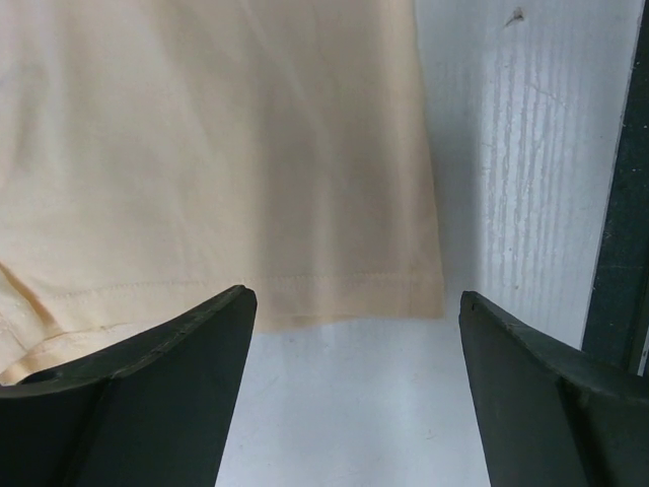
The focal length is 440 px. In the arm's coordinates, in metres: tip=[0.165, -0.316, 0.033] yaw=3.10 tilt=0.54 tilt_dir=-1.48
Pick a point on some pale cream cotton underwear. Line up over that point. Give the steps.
Pale cream cotton underwear: at (185, 151)
Spot straight below the gripper: (362, 272)
Gap right in the image: about -0.064 m
Gap up in the image: about 0.045 m
Image right, in the arm's axes = (cos(yaw), sin(yaw)) = (cos(3.10), sin(3.10)) = (-0.999, 0.042)
Image up, in the arm's axes = (-sin(yaw), cos(yaw)) = (-0.042, -0.999)
Move = gap right * image right + gap up * image up = -0.064 * (-0.999, 0.042) + 0.045 * (-0.042, -0.999) = (0.062, -0.048) m
New position = tip + move = (0.165, -0.316) + (0.062, -0.048) = (0.227, -0.364) m
Length of the move = sqrt(0.062^2 + (-0.048)^2) = 0.078 m
Already lined up (within 0.02 m)? 0.078 >= 0.02, so no
